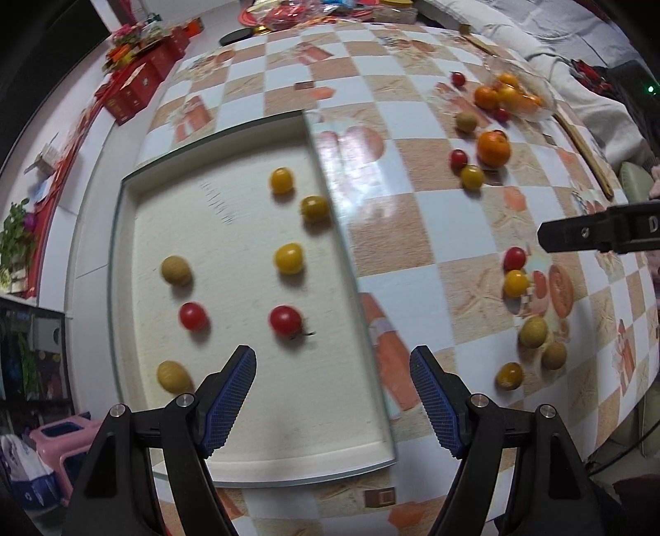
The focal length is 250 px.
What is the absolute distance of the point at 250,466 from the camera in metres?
0.156

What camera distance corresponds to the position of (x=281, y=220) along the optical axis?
20.1cm

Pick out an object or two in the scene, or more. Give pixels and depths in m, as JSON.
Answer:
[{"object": "red tomato", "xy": [285, 320], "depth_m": 0.164}, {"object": "white tray", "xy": [136, 231], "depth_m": 0.208}]

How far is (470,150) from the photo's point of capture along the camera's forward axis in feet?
0.705

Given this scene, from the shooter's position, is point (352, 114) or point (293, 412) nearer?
point (293, 412)

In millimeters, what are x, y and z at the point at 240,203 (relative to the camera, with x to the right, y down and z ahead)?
(-81, -69, 206)

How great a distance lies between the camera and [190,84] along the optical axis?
274mm

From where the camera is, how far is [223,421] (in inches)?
2.93

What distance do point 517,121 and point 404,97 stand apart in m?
0.168

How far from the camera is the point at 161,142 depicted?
0.242 metres

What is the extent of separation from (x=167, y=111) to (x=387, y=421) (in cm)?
46.4

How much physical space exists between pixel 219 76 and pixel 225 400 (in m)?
0.442

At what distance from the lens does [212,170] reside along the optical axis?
0.711 ft

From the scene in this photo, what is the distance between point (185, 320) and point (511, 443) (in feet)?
0.663

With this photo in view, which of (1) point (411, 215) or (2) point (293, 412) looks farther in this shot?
(1) point (411, 215)

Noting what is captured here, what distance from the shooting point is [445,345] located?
6.91 inches

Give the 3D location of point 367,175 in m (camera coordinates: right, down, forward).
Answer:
(0.031, -0.094, 0.212)

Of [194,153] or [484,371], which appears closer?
[484,371]
